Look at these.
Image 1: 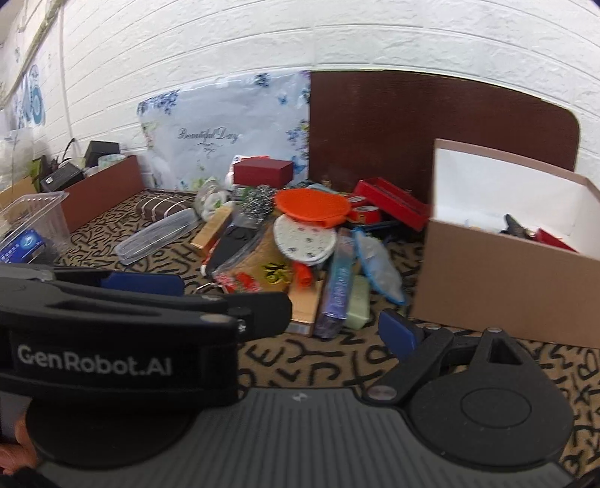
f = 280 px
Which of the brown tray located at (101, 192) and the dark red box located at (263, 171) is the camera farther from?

brown tray

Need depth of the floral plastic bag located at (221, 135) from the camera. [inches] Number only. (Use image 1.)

21.4

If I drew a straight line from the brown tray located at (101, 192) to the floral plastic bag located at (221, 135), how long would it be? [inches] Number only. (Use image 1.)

13.9

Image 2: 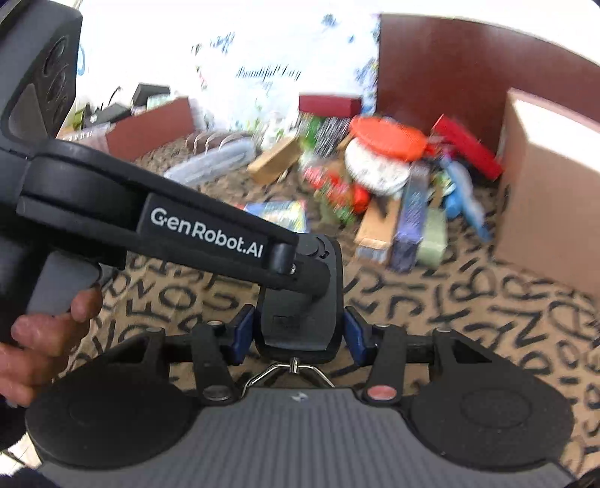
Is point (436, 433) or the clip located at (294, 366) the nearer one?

point (436, 433)

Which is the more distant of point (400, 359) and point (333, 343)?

point (333, 343)

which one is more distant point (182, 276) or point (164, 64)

point (164, 64)

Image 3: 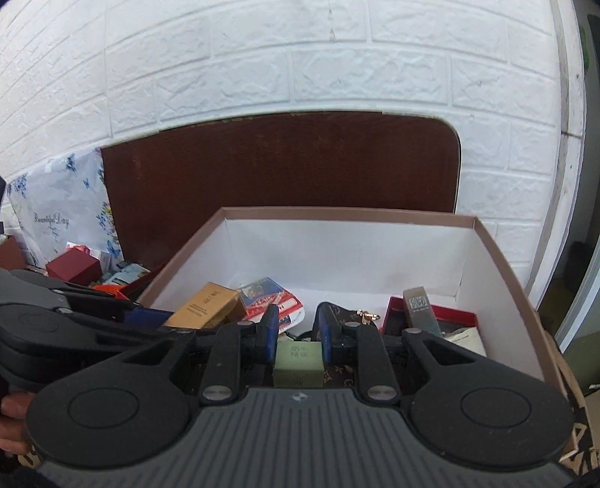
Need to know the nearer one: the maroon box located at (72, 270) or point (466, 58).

point (466, 58)

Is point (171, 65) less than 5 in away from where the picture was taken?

no

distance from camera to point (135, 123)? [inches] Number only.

13.3

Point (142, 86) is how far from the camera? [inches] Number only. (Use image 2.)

23.1

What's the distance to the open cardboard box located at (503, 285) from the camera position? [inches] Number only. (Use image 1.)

7.6

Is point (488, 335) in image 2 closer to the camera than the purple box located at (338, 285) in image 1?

yes

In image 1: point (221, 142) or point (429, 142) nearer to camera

point (429, 142)

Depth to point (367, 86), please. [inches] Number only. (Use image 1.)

15.5

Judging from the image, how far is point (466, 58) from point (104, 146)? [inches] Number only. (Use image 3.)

20.4

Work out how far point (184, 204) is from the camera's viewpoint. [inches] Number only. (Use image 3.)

13.7

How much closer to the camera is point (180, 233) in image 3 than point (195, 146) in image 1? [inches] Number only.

8.4

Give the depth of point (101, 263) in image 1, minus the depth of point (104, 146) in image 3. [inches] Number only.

2.5

